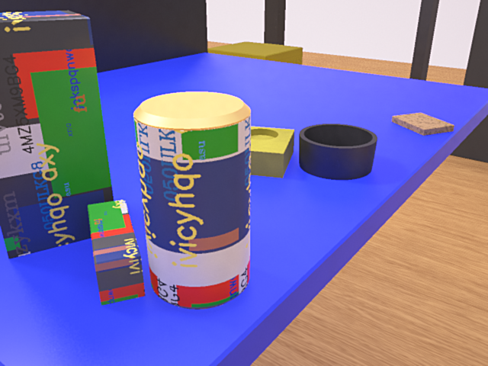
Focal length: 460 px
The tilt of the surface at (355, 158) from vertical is 3°.
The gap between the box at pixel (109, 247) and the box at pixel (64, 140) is 0.5cm.
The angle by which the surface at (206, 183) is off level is 90°.
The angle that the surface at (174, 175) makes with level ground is 90°.
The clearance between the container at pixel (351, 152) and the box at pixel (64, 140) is 20.2cm.
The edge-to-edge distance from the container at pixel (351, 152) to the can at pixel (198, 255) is 16.7cm.
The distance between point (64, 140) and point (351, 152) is 26.2cm.
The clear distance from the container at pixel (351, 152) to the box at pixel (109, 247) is 19.8cm.
